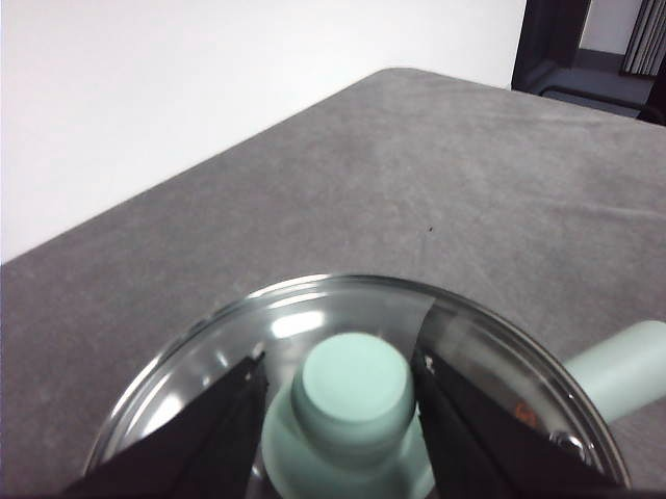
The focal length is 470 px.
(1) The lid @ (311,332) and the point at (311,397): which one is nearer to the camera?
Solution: That's the point at (311,397).
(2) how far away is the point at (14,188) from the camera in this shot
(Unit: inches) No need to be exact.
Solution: It's 17 in away.
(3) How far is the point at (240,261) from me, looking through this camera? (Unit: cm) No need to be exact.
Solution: Depth: 43 cm.
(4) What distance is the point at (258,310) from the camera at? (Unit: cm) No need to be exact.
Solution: Estimated at 19 cm.
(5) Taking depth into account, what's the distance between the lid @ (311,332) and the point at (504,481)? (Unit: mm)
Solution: Roughly 133 mm.
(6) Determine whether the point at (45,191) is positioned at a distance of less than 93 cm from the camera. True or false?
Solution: true
